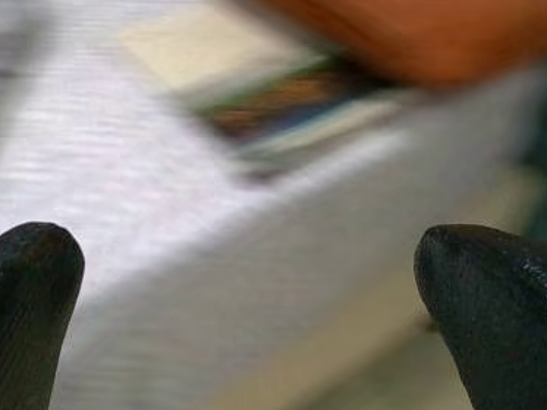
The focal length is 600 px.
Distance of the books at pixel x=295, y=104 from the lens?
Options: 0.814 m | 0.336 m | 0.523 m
0.523 m
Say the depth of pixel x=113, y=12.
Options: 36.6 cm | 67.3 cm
67.3 cm
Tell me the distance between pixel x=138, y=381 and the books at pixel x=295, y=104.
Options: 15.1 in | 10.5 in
10.5 in
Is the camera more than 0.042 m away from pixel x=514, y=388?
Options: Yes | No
Yes
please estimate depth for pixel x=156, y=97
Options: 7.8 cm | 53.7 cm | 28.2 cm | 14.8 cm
53.7 cm
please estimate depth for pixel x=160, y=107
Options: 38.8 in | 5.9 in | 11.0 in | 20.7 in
20.7 in
